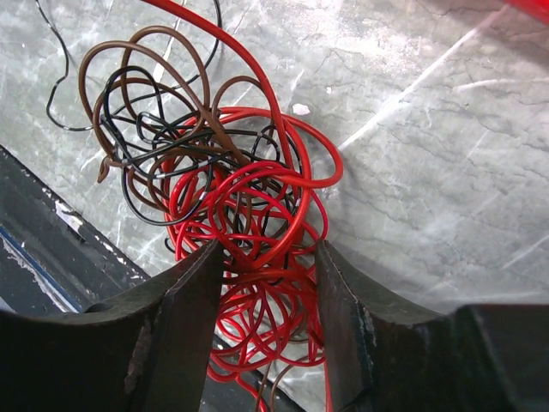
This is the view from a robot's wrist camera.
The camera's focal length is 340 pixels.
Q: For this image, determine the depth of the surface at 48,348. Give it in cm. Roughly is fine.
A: The distance between the camera and the surface at 48,348 comes out to 4 centimetres.
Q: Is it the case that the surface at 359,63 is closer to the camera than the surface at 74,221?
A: yes
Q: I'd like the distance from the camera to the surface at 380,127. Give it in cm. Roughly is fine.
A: Measured from the camera, the surface at 380,127 is 14 centimetres away.
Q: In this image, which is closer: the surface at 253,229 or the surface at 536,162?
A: The surface at 253,229 and the surface at 536,162 differ in depth, and the closer of them is the surface at 536,162.
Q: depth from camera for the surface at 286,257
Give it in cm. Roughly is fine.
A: In this image, the depth of the surface at 286,257 is roughly 15 centimetres.
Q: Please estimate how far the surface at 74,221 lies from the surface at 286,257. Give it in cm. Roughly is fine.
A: The distance separating the surface at 74,221 and the surface at 286,257 is roughly 17 centimetres.
